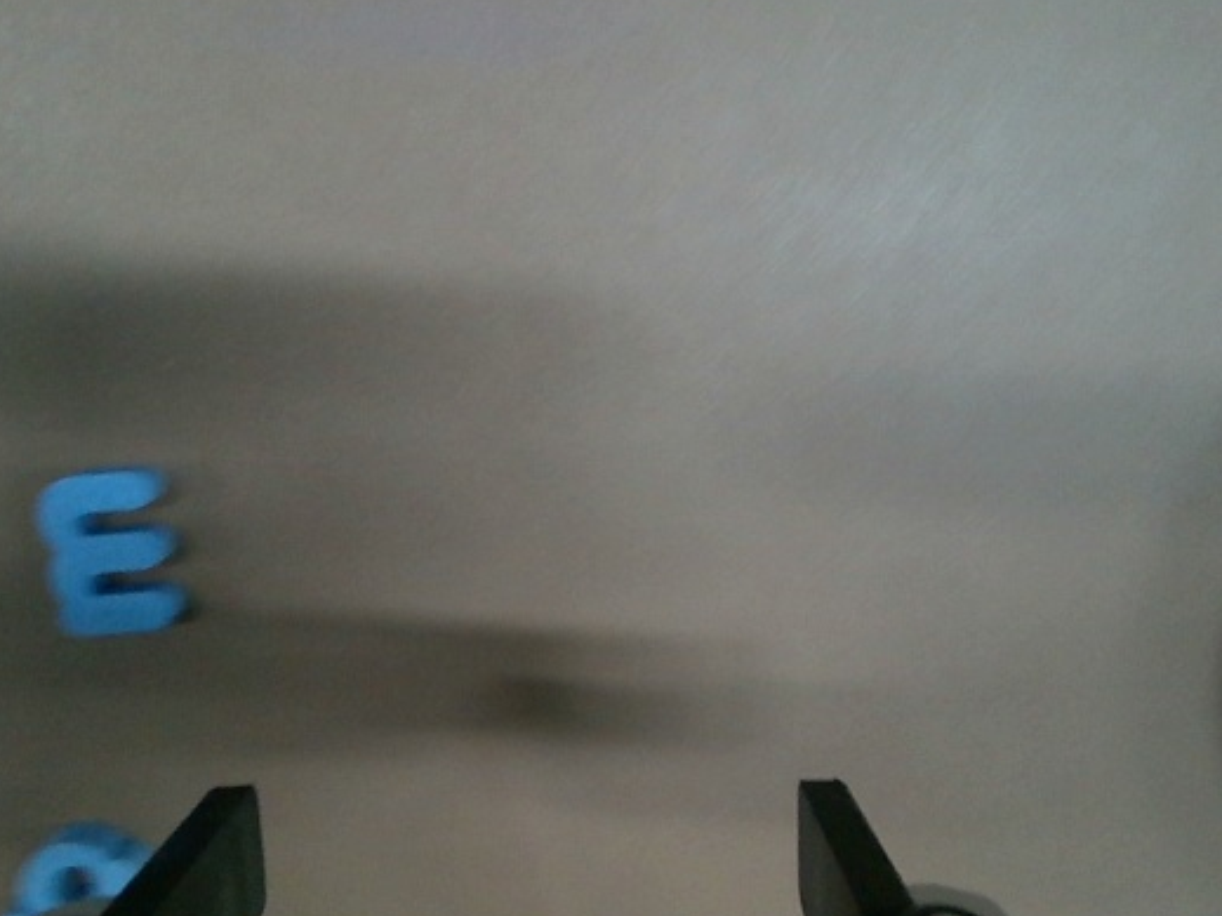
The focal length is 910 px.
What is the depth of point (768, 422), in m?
0.206
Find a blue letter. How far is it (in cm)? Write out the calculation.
Pixel: (97, 606)
Edges: (96, 472), (126, 632)
Size in pixels = sqrt((126 - 96)**2 + (632 - 472)**2) = 163 px
Actual size ~ 3.6 cm
Depth = focal length * actual size / size in pixels = 910 * 3.6 / 163 = 20.1 cm
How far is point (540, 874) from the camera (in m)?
0.227
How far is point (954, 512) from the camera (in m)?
0.213
